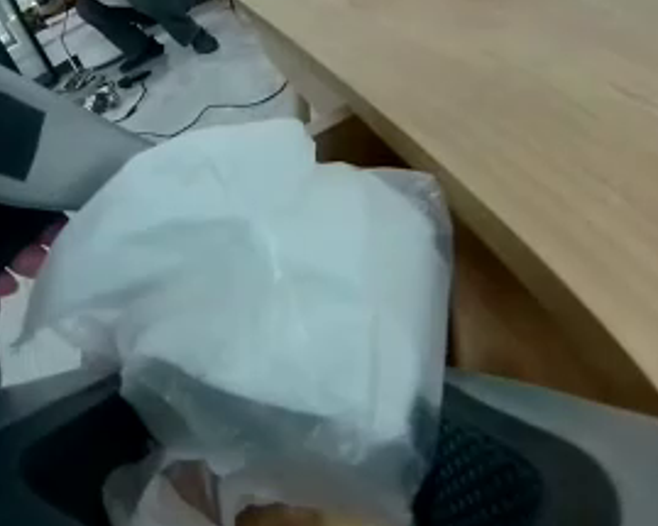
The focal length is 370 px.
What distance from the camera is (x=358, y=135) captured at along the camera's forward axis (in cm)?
22.0

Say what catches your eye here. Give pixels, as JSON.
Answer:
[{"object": "white plastic bag", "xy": [258, 285]}]

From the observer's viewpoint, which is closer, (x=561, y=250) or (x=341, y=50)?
(x=561, y=250)

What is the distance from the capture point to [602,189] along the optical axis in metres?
0.094

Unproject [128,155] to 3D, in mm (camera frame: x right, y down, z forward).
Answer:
(-59, -31, 96)

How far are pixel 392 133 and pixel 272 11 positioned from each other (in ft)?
0.740

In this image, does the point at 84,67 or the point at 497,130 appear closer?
the point at 497,130

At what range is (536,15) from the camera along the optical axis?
0.166 m

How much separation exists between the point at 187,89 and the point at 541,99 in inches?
57.90

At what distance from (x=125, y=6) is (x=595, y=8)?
1830mm

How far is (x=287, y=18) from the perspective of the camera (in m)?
0.247

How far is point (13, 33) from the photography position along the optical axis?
5.452 ft

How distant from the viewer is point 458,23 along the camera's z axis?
0.177 m

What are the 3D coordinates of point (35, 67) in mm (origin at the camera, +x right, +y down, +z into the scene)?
(-2060, -1308, 1861)

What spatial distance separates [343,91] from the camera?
0.170 metres

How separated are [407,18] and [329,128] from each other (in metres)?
0.087

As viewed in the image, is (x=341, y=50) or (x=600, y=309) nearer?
(x=600, y=309)

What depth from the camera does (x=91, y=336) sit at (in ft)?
0.243
